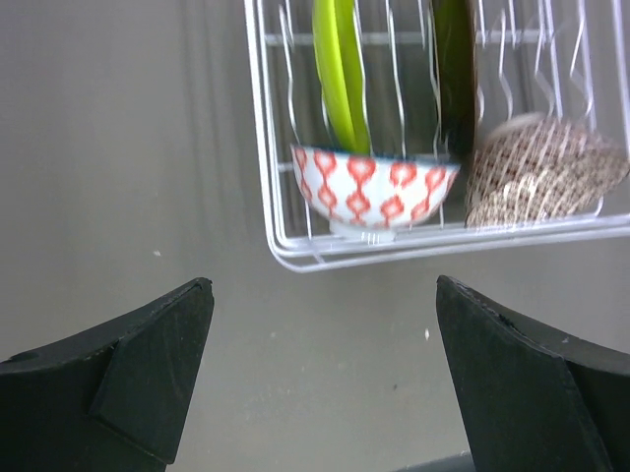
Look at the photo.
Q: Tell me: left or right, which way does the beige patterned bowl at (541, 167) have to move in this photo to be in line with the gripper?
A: left
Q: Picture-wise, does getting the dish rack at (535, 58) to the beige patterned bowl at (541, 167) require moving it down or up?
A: down
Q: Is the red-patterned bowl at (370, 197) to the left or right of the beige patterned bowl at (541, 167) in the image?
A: left
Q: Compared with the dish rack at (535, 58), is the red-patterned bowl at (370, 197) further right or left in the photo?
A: left
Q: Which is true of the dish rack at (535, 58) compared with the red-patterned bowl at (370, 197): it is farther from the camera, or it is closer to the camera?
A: farther
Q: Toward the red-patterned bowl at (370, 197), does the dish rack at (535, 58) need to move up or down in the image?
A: down
